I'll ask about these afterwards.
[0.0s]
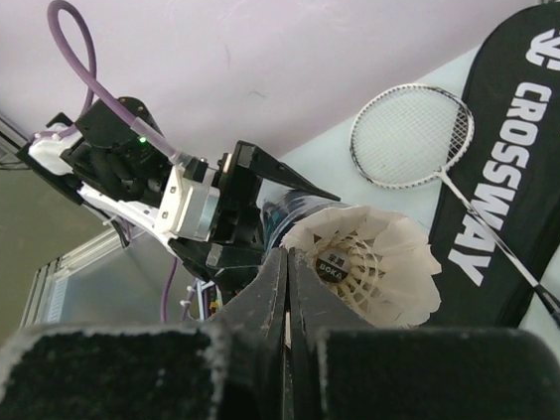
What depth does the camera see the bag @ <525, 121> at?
Roughly 57.7 centimeters.
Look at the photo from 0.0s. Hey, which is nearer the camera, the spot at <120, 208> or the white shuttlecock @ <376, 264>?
It looks like the white shuttlecock @ <376, 264> is nearer.
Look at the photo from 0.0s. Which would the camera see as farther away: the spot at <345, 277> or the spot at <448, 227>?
The spot at <448, 227> lies farther out.
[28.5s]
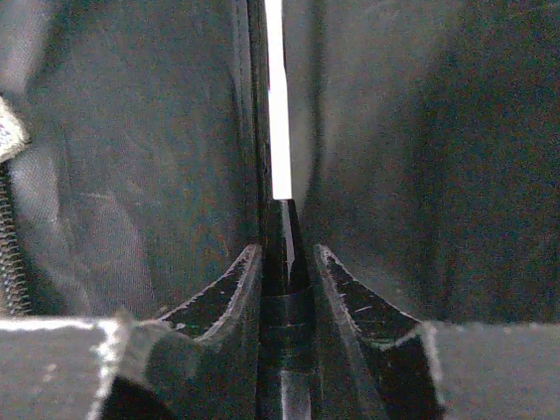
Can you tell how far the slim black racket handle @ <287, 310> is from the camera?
I'd say 12.3 centimeters.
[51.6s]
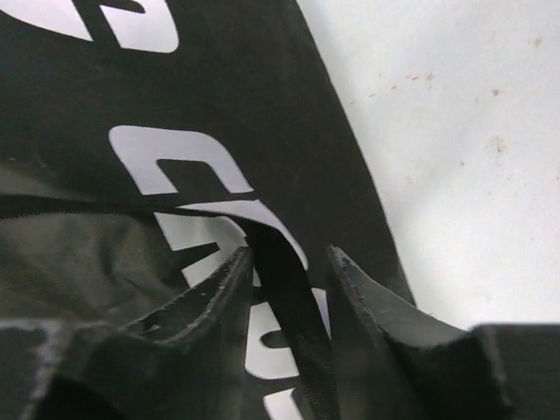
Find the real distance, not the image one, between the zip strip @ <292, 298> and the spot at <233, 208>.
Close to 5.7 centimeters.
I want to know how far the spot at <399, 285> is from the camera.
Roughly 22.3 centimeters.
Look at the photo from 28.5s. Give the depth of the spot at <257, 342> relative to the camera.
About 12.6 centimeters from the camera.
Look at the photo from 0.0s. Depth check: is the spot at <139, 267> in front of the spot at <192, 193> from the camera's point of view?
nope
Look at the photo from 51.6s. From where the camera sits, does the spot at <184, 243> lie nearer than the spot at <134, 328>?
nope
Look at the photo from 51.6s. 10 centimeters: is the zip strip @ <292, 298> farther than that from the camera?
yep
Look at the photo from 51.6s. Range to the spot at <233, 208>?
20.6 centimeters, roughly.
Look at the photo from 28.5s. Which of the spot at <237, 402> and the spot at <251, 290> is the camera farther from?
I'd go with the spot at <251, 290>.
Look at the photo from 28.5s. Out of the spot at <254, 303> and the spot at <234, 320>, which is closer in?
Should be the spot at <234, 320>.
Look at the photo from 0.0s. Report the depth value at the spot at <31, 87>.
I'd say 67.9 centimeters.
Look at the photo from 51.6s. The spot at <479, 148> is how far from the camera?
About 24.3 centimeters from the camera.
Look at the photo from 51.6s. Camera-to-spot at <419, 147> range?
Maybe 23.8 centimeters.
